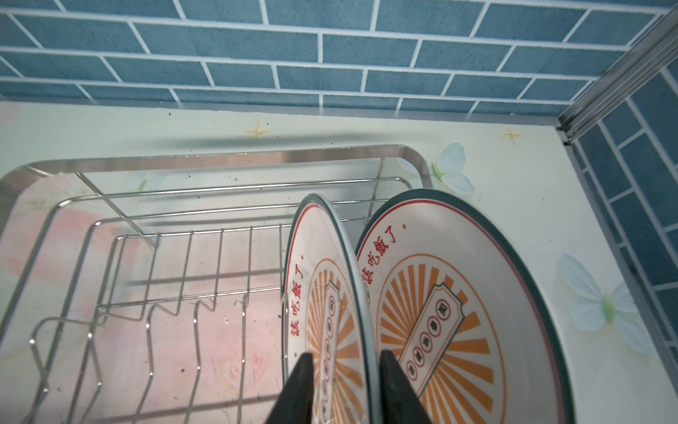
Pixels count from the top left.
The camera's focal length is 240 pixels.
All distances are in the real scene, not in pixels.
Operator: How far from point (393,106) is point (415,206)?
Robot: approx. 29.0cm
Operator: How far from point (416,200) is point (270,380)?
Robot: approx. 20.4cm
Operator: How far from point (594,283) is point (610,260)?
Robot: approx. 4.3cm
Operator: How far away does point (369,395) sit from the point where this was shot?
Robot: approx. 7.2cm
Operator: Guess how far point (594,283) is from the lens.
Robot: approx. 28.3cm
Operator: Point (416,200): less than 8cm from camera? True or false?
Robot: false
